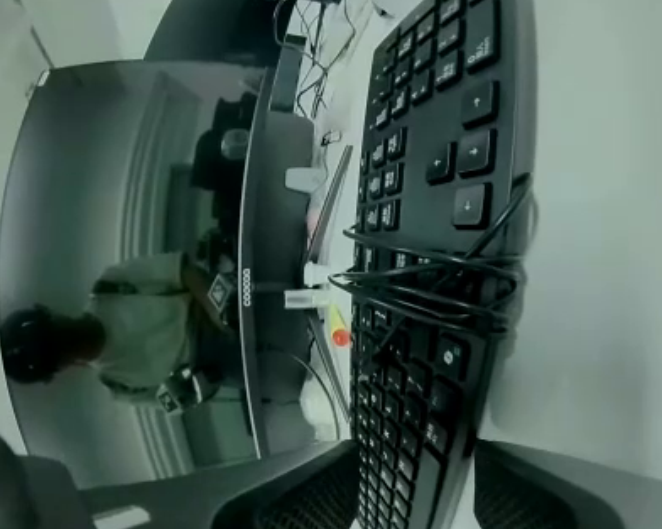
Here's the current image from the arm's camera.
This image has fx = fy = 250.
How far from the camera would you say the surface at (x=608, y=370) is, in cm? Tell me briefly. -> About 4.5 centimetres.
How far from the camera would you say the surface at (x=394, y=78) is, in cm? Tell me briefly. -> About 13.9 centimetres.
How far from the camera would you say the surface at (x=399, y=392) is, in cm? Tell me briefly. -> About 11.8 centimetres.
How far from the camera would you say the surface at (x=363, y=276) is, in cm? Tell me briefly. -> About 14.3 centimetres.
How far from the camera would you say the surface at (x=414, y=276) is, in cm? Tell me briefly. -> About 11.3 centimetres.
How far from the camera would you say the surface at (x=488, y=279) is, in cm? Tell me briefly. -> About 8.5 centimetres.
